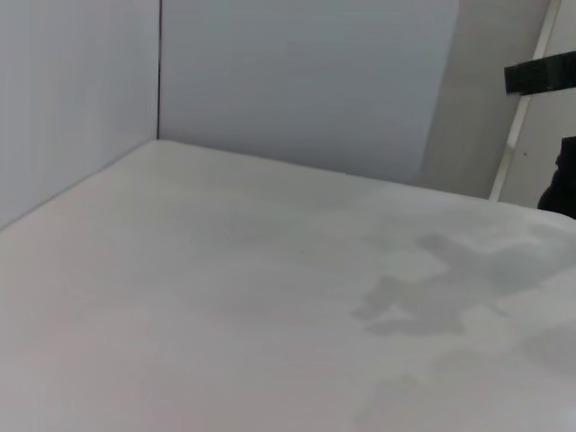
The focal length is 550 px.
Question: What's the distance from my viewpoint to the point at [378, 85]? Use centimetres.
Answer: 83.2 cm.

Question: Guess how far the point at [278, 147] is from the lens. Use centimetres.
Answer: 90.4 cm.

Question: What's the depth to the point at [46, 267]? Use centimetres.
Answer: 52.9 cm.

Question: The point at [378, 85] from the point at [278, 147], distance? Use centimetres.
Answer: 18.8 cm.

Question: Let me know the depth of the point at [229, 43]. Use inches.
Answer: 33.3 in.

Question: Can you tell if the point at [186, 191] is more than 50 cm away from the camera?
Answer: Yes.

